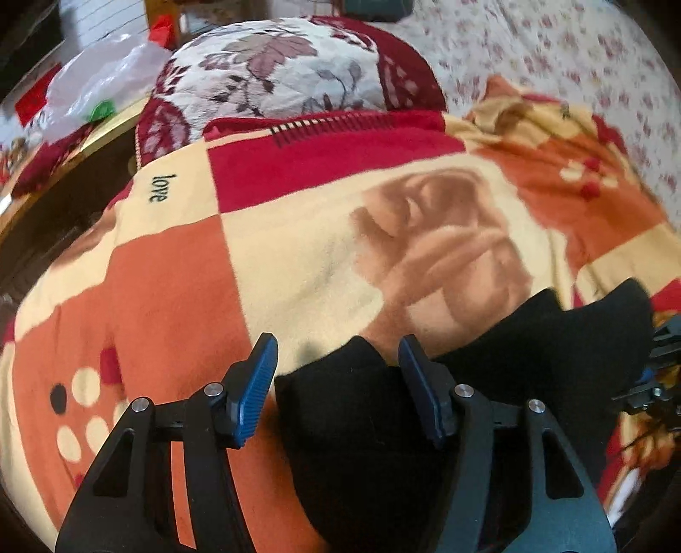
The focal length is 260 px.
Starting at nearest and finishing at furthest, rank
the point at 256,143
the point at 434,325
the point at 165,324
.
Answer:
1. the point at 165,324
2. the point at 434,325
3. the point at 256,143

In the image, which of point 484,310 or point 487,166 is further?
point 487,166

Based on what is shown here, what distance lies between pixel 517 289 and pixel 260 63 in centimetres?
41.3

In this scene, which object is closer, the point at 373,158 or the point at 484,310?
the point at 484,310

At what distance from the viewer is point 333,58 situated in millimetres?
290

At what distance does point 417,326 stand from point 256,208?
148mm

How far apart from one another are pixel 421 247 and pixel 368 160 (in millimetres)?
115

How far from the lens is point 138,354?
0.398 ft

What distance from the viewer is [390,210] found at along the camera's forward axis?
0.609ft

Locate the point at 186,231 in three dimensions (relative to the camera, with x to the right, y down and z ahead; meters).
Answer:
(-0.110, -0.034, 0.167)

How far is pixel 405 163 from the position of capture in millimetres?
247

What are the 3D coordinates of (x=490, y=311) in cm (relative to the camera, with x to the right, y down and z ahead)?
(11.2, 2.4, 16.5)

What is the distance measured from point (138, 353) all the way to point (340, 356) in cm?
12.5

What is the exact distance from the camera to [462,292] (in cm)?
17.1

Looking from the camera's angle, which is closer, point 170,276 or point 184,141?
point 170,276

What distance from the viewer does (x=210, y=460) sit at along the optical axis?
4.6cm

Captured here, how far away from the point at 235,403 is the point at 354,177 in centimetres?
20.9

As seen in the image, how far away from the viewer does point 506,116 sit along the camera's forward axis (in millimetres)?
294

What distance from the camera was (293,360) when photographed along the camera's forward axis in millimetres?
143

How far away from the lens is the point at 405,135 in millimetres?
279

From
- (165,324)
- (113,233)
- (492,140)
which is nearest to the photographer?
(165,324)

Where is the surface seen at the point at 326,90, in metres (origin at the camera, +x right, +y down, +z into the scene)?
(-0.015, -0.267, 0.304)

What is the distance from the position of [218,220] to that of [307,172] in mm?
95
